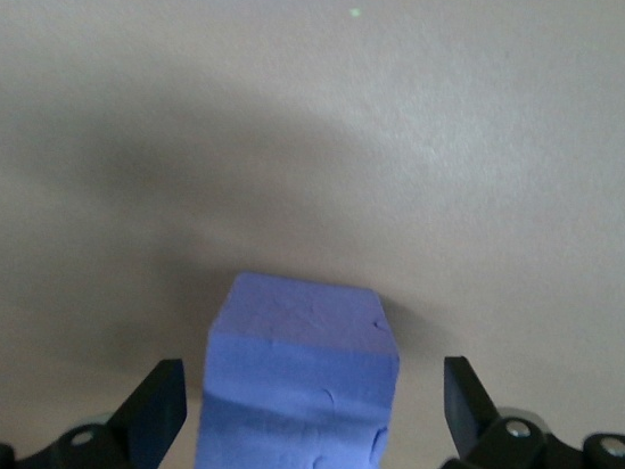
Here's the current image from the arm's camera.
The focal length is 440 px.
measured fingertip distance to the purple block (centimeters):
3.4
